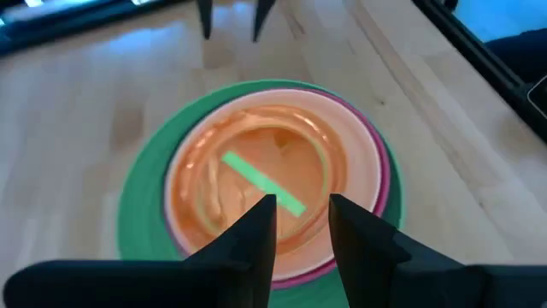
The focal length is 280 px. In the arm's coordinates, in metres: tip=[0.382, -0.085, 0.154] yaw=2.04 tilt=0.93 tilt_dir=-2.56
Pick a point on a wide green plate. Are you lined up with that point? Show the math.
Wide green plate: pixel (141, 214)
Spot straight below the gripper: (312, 260)
Error right in the image: about -0.154 m
Error up in the image: about 0.049 m
Image right, in the arm's axes = (cos(yaw), sin(yaw)) = (cos(2.04), sin(2.04)) = (-0.452, 0.892)
Image up, in the arm's axes = (-sin(yaw), cos(yaw)) = (-0.892, -0.452)
Move = error right * image right + error up * image up = -0.154 * (-0.452, 0.892) + 0.049 * (-0.892, -0.452) = (0.026, -0.160) m
Target = tip + move = (0.382, -0.085) + (0.026, -0.160) = (0.408, -0.245) m
Length of the move = sqrt(0.026^2 + (-0.160)^2) = 0.162 m
Lined up (within 0.02 m)? 0.162 >= 0.02, so no
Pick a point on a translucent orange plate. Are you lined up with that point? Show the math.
Translucent orange plate: pixel (205, 198)
Spot straight below the gripper: (312, 260)
Error right in the image: about -0.091 m
Error up in the image: about 0.059 m
Image right, in the arm's axes = (cos(yaw), sin(yaw)) = (cos(2.04), sin(2.04)) = (-0.452, 0.892)
Image up, in the arm's axes = (-sin(yaw), cos(yaw)) = (-0.892, -0.452)
Move = error right * image right + error up * image up = -0.091 * (-0.452, 0.892) + 0.059 * (-0.892, -0.452) = (-0.011, -0.108) m
Target = tip + move = (0.382, -0.085) + (-0.011, -0.108) = (0.371, -0.193) m
Length of the move = sqrt((-0.011)^2 + (-0.108)^2) = 0.109 m
Lined up (within 0.02 m)? 0.109 >= 0.02, so no
